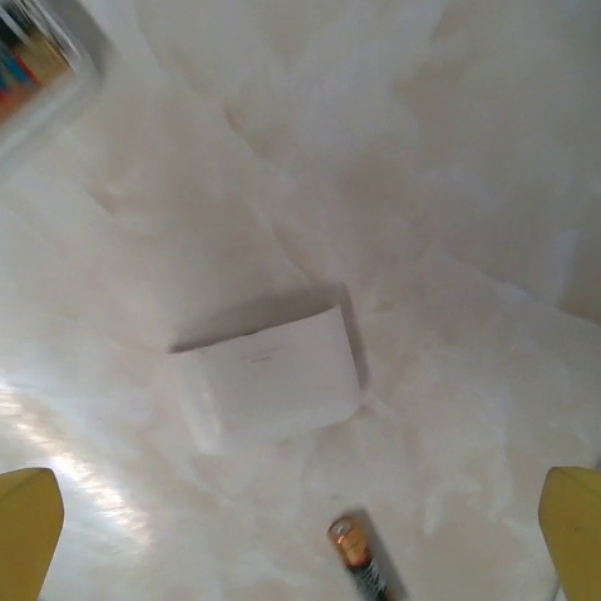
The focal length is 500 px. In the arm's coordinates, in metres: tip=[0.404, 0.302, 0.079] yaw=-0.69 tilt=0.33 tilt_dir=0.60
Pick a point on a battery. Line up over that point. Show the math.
Battery: pixel (346, 533)
Where the gripper would land: (280, 388)
Gap right in the image ≈ 0.022 m
Gap up in the image ≈ -0.050 m
Image right, in the arm's axes = (cos(yaw), sin(yaw)) = (cos(-0.69), sin(-0.69)) = (0.771, -0.637)
Image up, in the arm's axes = (-sin(yaw), cos(yaw)) = (0.637, 0.771)
Move = gap right × image right + gap up × image up = 0.022 × (0.771, -0.637) + (-0.050) × (0.637, 0.771) = (-0.015, -0.053) m
Target = tip + move = (0.404, 0.302) + (-0.015, -0.053) = (0.389, 0.249) m
Length of the move = √((-0.015)² + (-0.053)²) = 0.055 m
Lined up already (within 0.02 m)? 0.055 ≥ 0.02, so no
